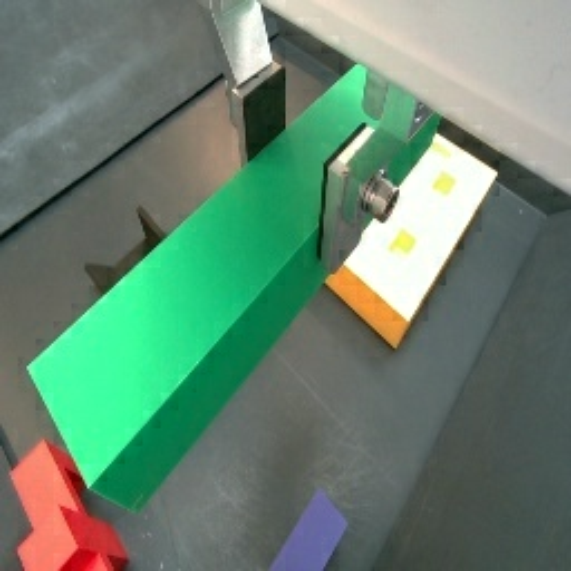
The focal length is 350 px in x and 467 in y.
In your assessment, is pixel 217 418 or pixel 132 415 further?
pixel 217 418

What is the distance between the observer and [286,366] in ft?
1.315

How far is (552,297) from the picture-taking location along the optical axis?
0.388 meters

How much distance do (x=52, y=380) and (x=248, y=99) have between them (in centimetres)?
10.6

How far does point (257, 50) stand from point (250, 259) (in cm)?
6.6

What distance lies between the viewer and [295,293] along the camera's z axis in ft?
0.497

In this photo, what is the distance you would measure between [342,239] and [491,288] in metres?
0.391

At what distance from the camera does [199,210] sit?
0.146m

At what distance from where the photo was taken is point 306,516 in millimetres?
276

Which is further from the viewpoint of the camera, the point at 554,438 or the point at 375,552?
the point at 375,552

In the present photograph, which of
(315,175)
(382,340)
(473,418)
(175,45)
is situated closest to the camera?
(315,175)

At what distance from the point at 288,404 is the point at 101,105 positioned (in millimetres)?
445

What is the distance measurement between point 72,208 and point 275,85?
46.3 cm

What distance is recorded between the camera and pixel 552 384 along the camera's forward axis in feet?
1.053

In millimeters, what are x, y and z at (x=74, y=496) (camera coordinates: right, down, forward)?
(-171, 133, 289)

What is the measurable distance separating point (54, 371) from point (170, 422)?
0.132ft

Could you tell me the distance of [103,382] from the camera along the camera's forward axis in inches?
4.42

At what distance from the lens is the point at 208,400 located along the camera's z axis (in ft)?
0.432

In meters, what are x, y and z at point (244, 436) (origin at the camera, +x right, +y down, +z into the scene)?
(-0.037, 0.120, 0.368)

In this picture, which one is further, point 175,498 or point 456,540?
point 175,498

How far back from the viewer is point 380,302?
38.2cm

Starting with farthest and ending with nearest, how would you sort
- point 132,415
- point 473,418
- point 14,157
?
point 14,157 > point 473,418 > point 132,415

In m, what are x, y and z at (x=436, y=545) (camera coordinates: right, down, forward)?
(0.131, 0.164, 0.289)
